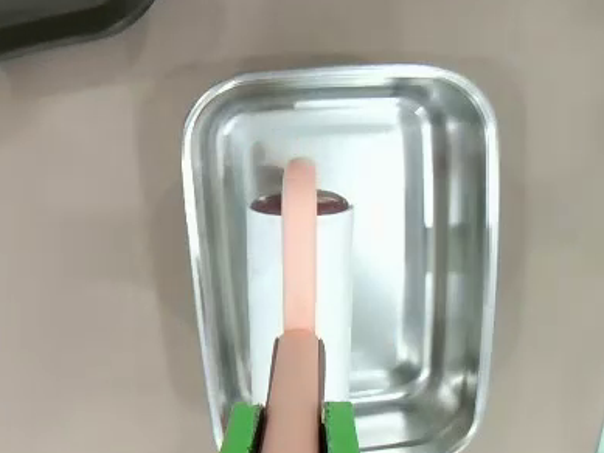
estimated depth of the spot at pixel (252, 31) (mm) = 259
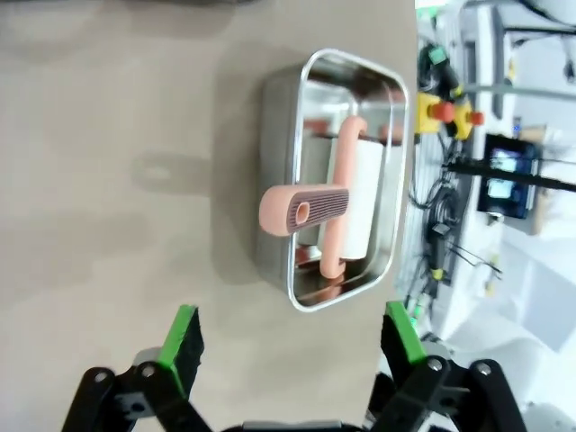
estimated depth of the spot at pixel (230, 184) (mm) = 232
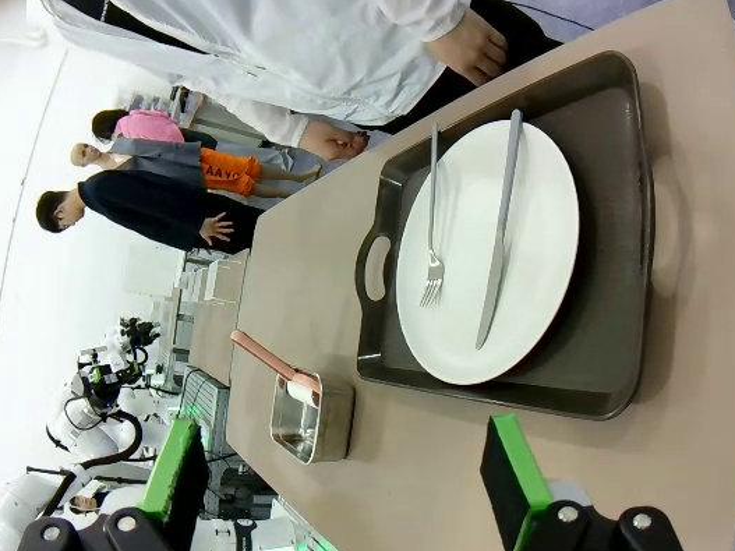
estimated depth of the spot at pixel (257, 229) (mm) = 1275
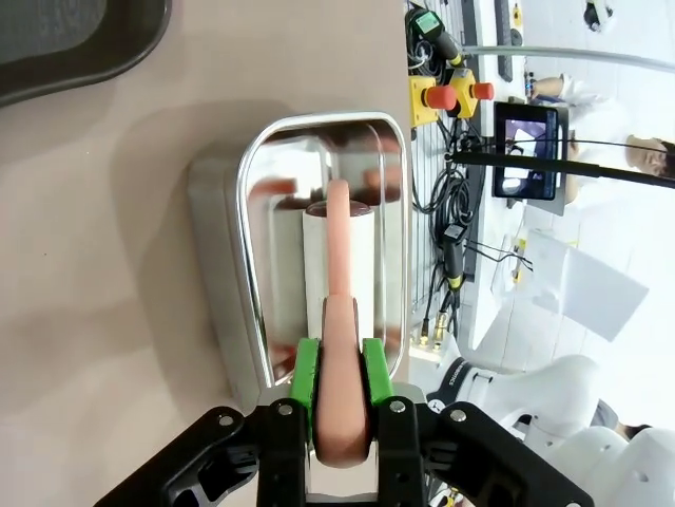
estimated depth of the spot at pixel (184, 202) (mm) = 176
